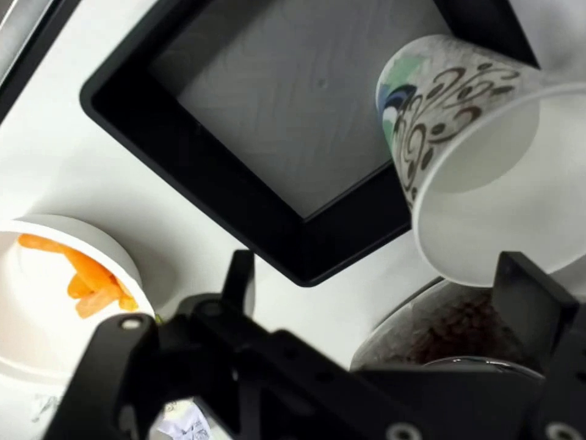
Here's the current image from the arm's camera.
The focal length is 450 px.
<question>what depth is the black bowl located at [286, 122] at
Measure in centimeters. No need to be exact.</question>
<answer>27</answer>
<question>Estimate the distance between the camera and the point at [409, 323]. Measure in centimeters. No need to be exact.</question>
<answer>30</answer>
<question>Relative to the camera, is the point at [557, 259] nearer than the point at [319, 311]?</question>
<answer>Yes</answer>
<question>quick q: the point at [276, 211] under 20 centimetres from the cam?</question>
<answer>No</answer>
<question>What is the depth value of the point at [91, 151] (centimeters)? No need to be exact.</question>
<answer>28</answer>
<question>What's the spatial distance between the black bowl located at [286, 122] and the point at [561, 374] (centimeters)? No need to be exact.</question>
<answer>21</answer>
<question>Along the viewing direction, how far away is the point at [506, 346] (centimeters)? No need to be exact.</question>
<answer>24</answer>
